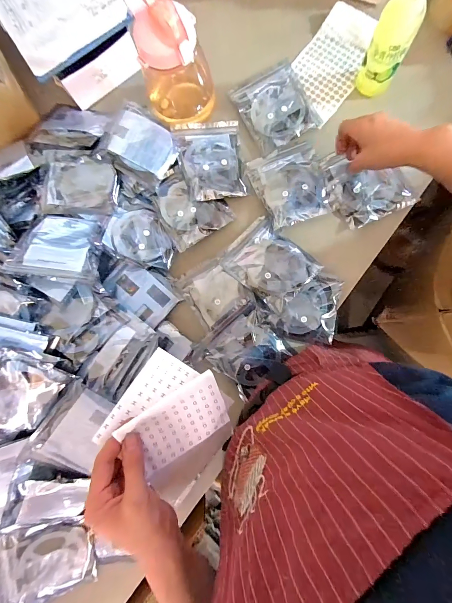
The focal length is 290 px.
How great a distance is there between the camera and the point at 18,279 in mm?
446

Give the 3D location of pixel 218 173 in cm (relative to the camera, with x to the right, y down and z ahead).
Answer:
(-1.5, -23.8, 52.8)

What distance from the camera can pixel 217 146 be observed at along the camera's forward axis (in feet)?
1.763

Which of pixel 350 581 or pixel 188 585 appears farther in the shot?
pixel 188 585

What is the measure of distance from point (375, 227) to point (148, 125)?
448mm

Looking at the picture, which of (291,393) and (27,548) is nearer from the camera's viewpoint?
(291,393)

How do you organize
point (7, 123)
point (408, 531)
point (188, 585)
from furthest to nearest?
point (7, 123) → point (188, 585) → point (408, 531)

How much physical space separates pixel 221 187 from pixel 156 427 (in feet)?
1.355

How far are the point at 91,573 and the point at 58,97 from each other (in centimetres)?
90.8

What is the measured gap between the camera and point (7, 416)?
16.03 inches

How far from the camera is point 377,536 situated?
172 millimetres

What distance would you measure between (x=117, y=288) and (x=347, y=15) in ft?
2.221

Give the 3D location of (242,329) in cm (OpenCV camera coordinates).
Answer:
(2.9, 4.7, 49.1)

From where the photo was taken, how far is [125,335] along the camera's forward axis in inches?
18.44

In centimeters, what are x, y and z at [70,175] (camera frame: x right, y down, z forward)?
(-28.4, -23.0, 52.1)

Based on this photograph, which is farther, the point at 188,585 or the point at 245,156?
the point at 245,156

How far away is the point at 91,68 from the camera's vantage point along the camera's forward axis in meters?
0.545

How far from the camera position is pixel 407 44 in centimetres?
44.3

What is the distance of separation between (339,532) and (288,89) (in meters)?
0.661

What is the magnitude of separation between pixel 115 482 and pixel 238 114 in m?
0.619

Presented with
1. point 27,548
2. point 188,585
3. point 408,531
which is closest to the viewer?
point 408,531

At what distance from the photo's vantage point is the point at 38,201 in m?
0.514

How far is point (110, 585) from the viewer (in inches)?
19.50
